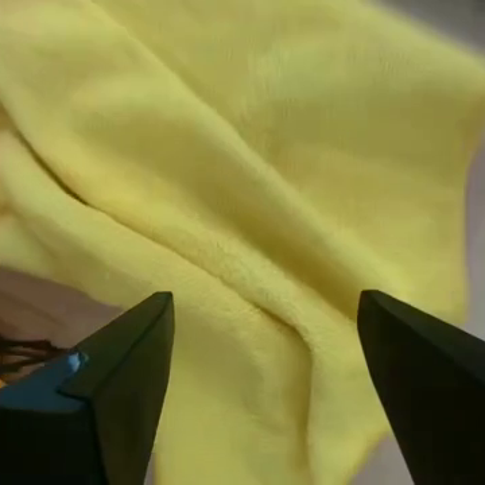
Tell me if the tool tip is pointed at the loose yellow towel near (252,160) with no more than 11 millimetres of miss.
no
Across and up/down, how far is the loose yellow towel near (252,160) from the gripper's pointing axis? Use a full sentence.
The alignment correction needed for the loose yellow towel near (252,160) in the gripper's frame is 0.4 centimetres to the left and 2.3 centimetres up.
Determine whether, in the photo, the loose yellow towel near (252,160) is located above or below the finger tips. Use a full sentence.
In the photo, the loose yellow towel near (252,160) is above the finger tips.
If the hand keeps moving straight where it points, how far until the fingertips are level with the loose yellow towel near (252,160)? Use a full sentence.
The forward distance from the fingertips along the approach axis to the loose yellow towel near (252,160) is 8.0 centimetres.
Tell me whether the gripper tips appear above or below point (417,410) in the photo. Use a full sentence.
The gripper tips appear above point (417,410) in the photo.
